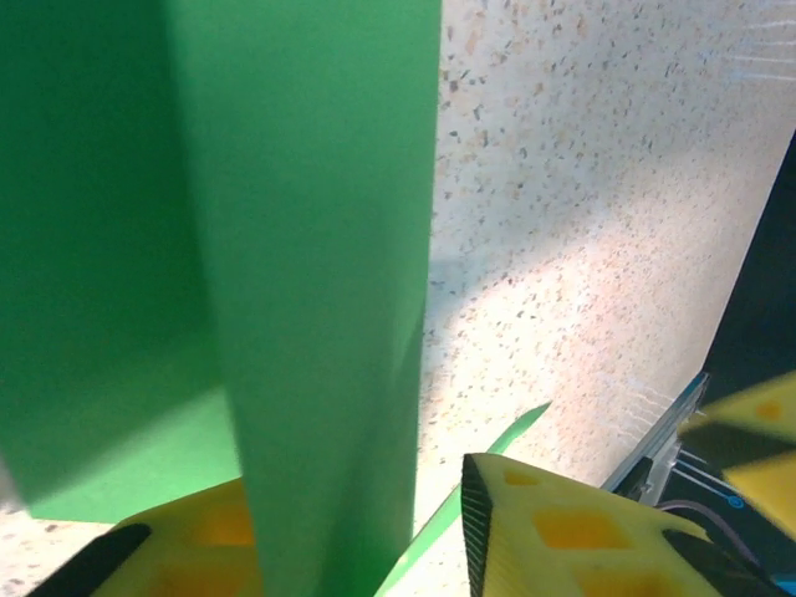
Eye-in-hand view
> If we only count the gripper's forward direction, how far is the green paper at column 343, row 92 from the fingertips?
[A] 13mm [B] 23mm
B
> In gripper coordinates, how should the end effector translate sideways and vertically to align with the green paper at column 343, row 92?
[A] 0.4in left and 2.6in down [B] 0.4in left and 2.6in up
B
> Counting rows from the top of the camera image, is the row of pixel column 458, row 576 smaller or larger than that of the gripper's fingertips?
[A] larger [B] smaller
A
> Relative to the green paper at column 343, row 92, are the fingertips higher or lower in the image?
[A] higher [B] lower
B
